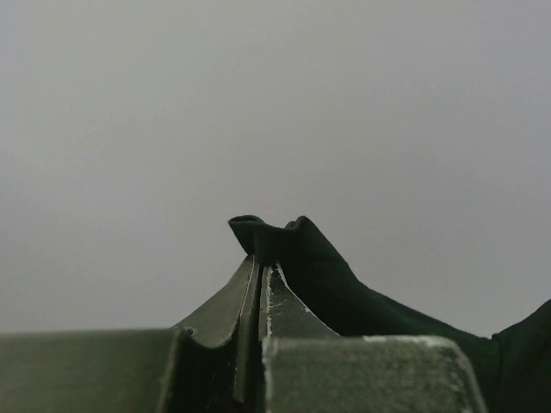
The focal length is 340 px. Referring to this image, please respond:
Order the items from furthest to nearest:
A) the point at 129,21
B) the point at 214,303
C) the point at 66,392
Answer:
the point at 129,21, the point at 214,303, the point at 66,392

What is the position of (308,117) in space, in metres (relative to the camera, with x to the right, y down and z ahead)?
(0.035, -0.118, 0.429)

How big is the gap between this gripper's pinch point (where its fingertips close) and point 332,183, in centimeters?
30.8

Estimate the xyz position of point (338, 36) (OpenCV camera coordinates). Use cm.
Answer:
(7.2, -21.7, 41.8)

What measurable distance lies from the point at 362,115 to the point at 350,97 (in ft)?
0.089

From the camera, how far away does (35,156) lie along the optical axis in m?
0.425

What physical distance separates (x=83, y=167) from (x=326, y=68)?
33.5cm

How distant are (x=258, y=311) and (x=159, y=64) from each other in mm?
413

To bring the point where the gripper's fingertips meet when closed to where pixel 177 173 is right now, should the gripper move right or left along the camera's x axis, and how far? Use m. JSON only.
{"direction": "left", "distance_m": 0.125}

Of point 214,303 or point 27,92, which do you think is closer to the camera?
point 214,303

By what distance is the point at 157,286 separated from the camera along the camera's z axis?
0.450m

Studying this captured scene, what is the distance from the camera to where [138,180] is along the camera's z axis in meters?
0.432

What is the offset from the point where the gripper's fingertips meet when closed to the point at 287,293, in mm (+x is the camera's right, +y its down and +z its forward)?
(10, 1, -47)

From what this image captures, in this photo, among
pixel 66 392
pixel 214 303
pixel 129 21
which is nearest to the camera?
pixel 66 392

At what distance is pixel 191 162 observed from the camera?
43.1 cm

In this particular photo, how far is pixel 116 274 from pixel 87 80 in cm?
25.1

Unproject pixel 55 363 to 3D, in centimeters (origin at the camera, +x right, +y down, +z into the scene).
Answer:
(-2.2, 1.5, 3.2)

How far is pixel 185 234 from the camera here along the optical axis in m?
0.442

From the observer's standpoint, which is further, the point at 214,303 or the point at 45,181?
the point at 45,181

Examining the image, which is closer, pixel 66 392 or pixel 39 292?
pixel 66 392

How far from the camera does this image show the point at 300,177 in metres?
0.438

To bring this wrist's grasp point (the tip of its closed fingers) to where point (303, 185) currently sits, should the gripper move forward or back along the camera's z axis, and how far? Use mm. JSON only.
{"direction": "forward", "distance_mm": 291}

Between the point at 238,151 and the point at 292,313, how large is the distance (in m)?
0.365

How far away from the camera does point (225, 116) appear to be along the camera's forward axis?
42.6 cm

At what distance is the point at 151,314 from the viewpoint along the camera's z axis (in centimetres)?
45.4

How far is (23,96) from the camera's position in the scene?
41.6 cm

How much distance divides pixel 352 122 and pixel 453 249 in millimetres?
222
